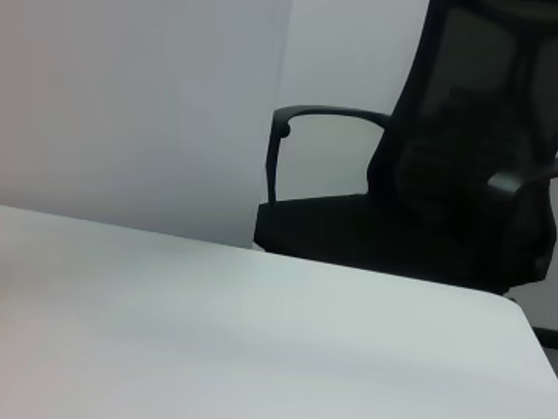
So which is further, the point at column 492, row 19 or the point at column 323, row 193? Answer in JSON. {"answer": "point at column 323, row 193"}
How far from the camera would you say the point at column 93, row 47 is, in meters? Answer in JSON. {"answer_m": 0.83}
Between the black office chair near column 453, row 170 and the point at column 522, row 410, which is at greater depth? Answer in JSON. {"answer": "black office chair near column 453, row 170"}
